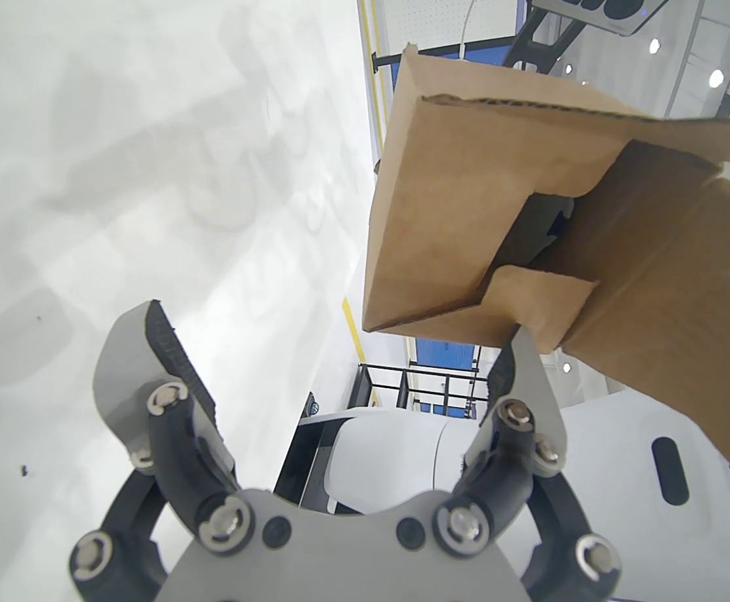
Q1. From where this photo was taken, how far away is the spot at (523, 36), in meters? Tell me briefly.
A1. The spot at (523, 36) appears at a camera distance of 0.199 m.

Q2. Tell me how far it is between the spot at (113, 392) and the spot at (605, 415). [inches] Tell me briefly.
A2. As the crow flies, the spot at (113, 392) to the spot at (605, 415) is 19.6 in.

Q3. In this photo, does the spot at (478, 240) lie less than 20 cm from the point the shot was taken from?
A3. Yep.

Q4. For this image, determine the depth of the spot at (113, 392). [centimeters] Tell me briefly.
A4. The estimated depth of the spot at (113, 392) from the camera is 7.2 cm.

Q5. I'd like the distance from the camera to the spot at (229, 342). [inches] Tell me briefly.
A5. Looking through the camera, the spot at (229, 342) is about 9.5 in away.

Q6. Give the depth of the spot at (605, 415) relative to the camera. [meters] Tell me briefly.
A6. The distance from the camera to the spot at (605, 415) is 0.389 m.

